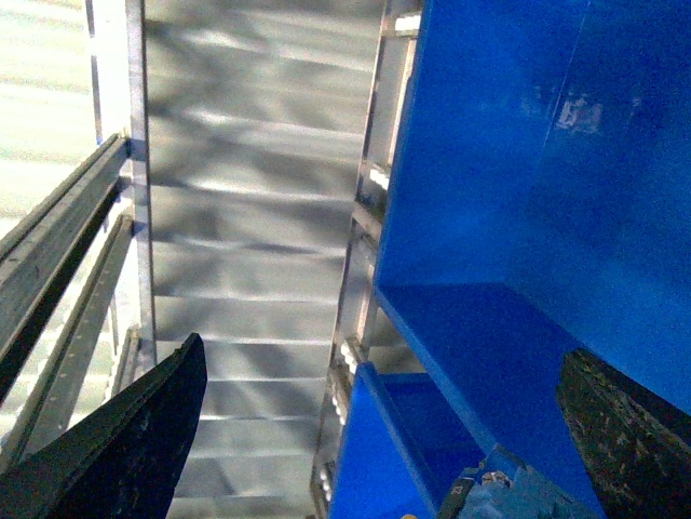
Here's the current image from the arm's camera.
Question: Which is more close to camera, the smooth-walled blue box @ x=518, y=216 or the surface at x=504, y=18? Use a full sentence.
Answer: Of the smooth-walled blue box @ x=518, y=216 and the surface at x=504, y=18, the camera is closer to the surface at x=504, y=18.

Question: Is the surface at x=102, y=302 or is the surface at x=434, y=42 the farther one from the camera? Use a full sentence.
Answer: Looking at the surface at x=102, y=302 and the surface at x=434, y=42, the one further back is the surface at x=102, y=302.

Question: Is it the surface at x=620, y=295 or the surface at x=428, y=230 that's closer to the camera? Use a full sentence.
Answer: Out of the surface at x=620, y=295 and the surface at x=428, y=230, closest to the camera is the surface at x=620, y=295.

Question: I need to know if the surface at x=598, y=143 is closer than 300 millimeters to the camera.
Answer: no

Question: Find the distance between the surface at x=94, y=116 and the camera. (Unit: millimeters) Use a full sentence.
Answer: In camera coordinates, the surface at x=94, y=116 has a depth of 887 millimeters.

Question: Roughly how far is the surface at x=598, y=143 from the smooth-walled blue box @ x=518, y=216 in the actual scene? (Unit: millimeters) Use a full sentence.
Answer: The distance from the surface at x=598, y=143 to the smooth-walled blue box @ x=518, y=216 is 118 millimeters.

